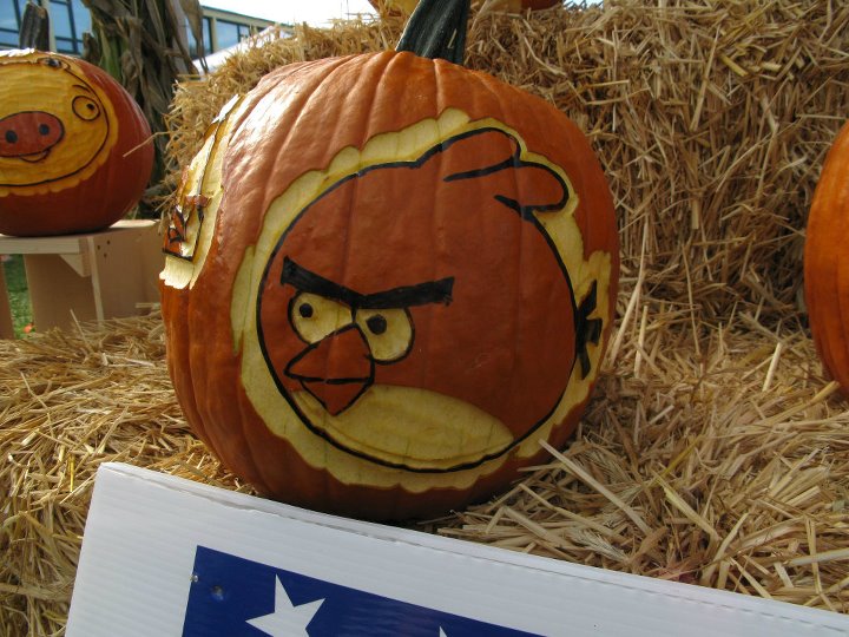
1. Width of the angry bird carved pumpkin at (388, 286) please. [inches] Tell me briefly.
Best guess: 14.2 inches.
